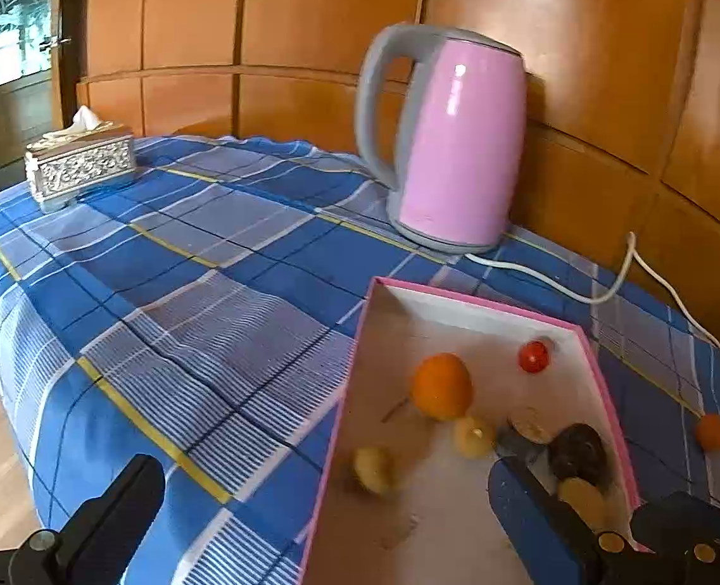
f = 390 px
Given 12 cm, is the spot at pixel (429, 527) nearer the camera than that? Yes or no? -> No.
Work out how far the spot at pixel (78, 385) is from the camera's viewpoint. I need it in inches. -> 8.3
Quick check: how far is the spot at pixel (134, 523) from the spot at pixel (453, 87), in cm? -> 40.4
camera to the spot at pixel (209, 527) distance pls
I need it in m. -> 0.159
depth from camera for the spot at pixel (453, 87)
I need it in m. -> 0.341
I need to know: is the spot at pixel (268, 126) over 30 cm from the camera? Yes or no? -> Yes.
